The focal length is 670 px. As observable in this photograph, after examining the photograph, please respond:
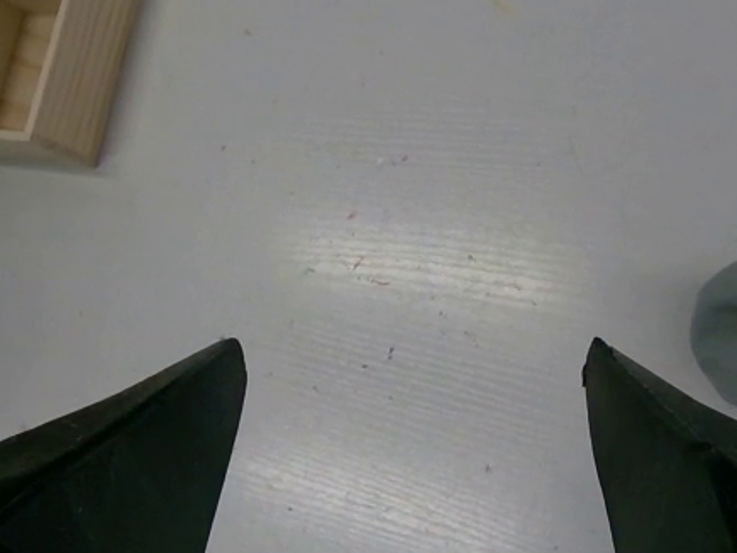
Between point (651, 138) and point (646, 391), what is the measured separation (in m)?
0.22

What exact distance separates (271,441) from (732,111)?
281 millimetres

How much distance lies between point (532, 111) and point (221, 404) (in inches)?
9.65

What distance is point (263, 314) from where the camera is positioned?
0.38 metres

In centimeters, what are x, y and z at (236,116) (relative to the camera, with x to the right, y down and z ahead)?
(-8.0, -9.8, 41.6)

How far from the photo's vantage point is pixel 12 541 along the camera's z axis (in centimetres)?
7.4

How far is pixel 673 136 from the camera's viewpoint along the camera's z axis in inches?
11.53

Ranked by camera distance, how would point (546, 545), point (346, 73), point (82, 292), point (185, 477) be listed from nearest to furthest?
1. point (185, 477)
2. point (546, 545)
3. point (346, 73)
4. point (82, 292)

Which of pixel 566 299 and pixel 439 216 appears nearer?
pixel 566 299

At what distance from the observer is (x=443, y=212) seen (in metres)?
0.34

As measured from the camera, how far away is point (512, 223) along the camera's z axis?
1.055ft

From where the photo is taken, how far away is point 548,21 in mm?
331

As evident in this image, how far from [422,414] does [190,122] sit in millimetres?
239

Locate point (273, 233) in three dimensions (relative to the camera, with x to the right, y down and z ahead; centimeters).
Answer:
(-5.3, -2.5, 38.7)

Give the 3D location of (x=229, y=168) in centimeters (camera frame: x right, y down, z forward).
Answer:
(-8.3, -6.5, 41.1)

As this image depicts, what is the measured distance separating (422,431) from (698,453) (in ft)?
0.82

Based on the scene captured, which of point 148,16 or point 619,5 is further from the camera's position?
point 148,16

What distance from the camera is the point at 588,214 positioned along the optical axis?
305 mm

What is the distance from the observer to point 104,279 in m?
0.44

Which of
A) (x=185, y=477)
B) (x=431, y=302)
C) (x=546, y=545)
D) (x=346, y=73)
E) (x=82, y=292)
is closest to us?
(x=185, y=477)

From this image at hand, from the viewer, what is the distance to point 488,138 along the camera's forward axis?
13.20 inches

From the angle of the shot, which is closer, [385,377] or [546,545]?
[546,545]

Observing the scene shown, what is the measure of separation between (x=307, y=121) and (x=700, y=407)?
1.057ft
